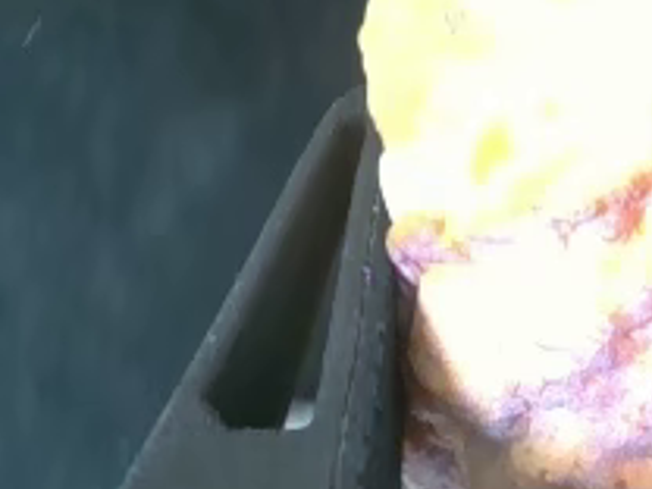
The spot at (628,283) sits 8.3 cm from the camera.
The distance between the lens and the spot at (148,117) is 18.8 cm.
Measured from the camera, the spot at (95,264) is 20.2 cm away.
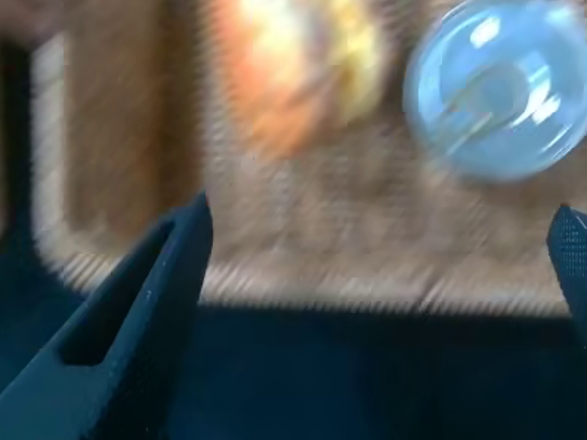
The spot at (144,130) sits 22.4 cm from the camera.
The distance between the lens and the spot at (215,327) is 23.6 cm.
Measured from the camera, the spot at (169,239) is 11.1 cm away.
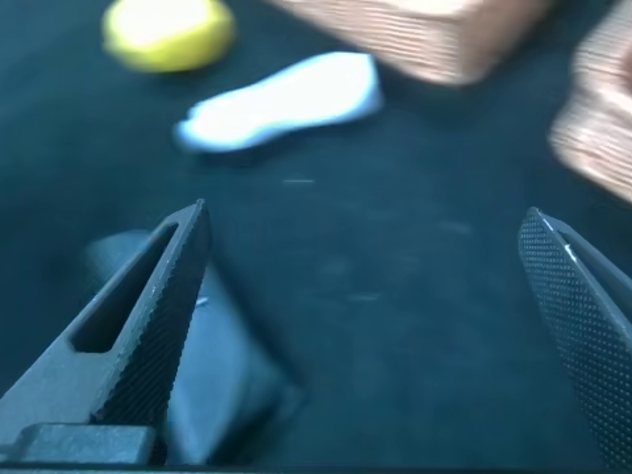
The spot at (454,314) sits 25.0 cm from the camera.
The distance between the lens and the spot at (316,216) is 30.4 cm.
Measured from the camera, the spot at (414,299) is 26.1 cm away.
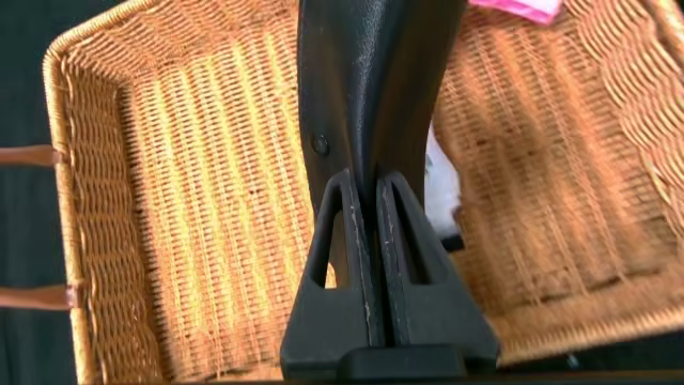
The spot at (472,273) sits 24.1 cm from the camera.
The distance between the lens and the spot at (195,196) is 30.1 cm.
Measured from the camera, the spot at (658,37) is 19.4 cm away.
